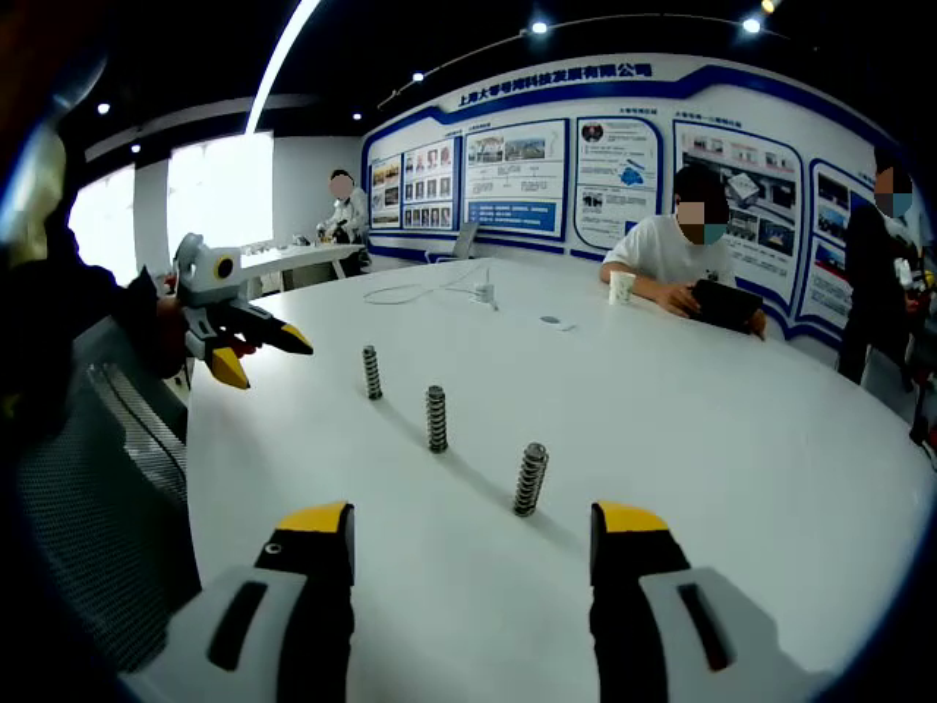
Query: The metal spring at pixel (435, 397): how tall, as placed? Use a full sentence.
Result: The metal spring at pixel (435, 397) rises 5.7 cm from the tabletop.
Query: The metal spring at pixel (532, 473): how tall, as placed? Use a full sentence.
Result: The metal spring at pixel (532, 473) stands 5.8 cm high.
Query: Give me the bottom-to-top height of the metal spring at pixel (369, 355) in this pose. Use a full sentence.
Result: In this pose, the height of the metal spring at pixel (369, 355) is 5.2 cm.
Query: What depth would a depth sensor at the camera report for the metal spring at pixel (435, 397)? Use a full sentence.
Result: The range from the camera to the metal spring at pixel (435, 397) is 22.8 cm.
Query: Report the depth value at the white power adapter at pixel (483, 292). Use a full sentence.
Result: From the look of it, the white power adapter at pixel (483, 292) is 64.2 cm from the camera.
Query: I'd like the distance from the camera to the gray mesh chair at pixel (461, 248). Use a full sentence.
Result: The estimated depth of the gray mesh chair at pixel (461, 248) from the camera is 275.4 cm.
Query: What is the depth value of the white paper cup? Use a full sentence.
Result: The white paper cup sits 70.1 cm from the camera.
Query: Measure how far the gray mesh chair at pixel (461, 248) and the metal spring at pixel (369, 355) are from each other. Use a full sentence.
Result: The 3D distance between the gray mesh chair at pixel (461, 248) and the metal spring at pixel (369, 355) comes to 267.9 cm.
